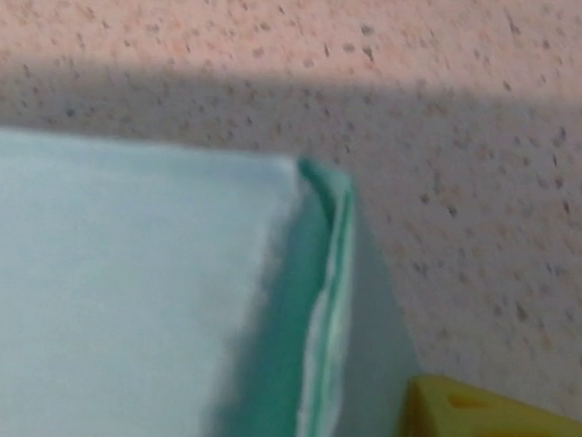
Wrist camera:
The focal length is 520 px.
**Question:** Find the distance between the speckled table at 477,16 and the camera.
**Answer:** The distance between the lens and the speckled table at 477,16 is 16.3cm.

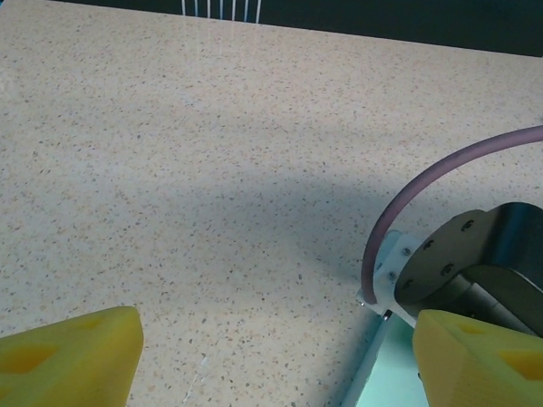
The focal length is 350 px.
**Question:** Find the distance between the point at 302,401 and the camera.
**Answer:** The distance between the lens and the point at 302,401 is 27.9cm.

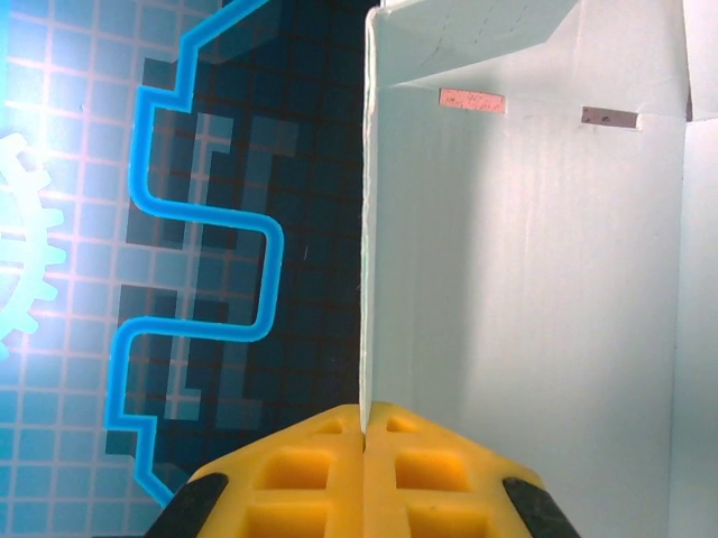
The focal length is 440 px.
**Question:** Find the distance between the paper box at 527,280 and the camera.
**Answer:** The distance between the lens and the paper box at 527,280 is 12.6cm.

